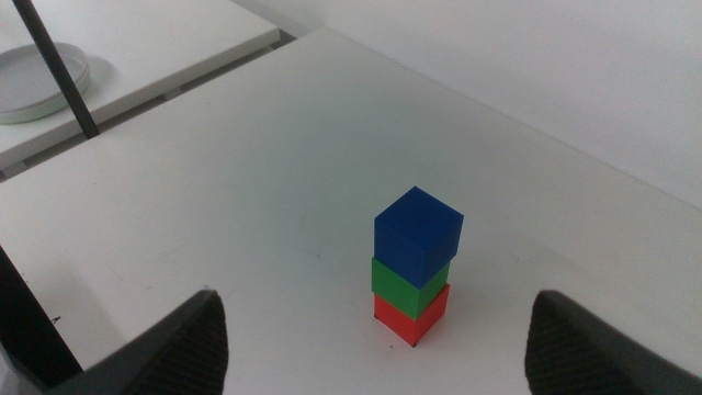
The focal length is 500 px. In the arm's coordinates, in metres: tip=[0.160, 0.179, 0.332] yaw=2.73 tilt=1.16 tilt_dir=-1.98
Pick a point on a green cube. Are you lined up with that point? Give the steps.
Green cube: at (410, 300)
Going straight down, the gripper lands: below the image
Offset right in the image ≈ 0.040 m
Offset up in the image ≈ 0.177 m
Image right, in the arm's axes = (cos(yaw), sin(yaw)) = (cos(2.73), sin(2.73)) = (-0.916, 0.400)
Image up, in the arm's axes = (-sin(yaw), cos(yaw)) = (-0.400, -0.916)
Move = offset right × image right + offset up × image up = 0.040 × (-0.916, 0.400) + 0.177 × (-0.400, -0.916) = (-0.107, -0.146) m
Goal = tip + move = (0.160, 0.179) + (-0.107, -0.146) = (0.053, 0.033) m
Distance to move = √((-0.107)² + (-0.146)²) = 0.181 m
Lined up (within 0.02 m)? 0.181 ≥ 0.02, so no
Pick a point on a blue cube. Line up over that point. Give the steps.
Blue cube: at (418, 225)
Going straight down, the gripper lands: below the image
Offset right in the image ≈ 0.040 m
Offset up in the image ≈ 0.190 m
Image right, in the arm's axes = (cos(yaw), sin(yaw)) = (cos(2.73), sin(2.73)) = (-0.916, 0.400)
Image up, in the arm's axes = (-sin(yaw), cos(yaw)) = (-0.400, -0.916)
Move = offset right × image right + offset up × image up = 0.040 × (-0.916, 0.400) + 0.190 × (-0.400, -0.916) = (-0.113, -0.158) m
Goal = tip + move = (0.160, 0.179) + (-0.113, -0.158) = (0.047, 0.021) m
Distance to move = √((-0.113)² + (-0.158)²) = 0.194 m
Lined up before moving (within 0.02 m)? 0.194 ≥ 0.02, so no
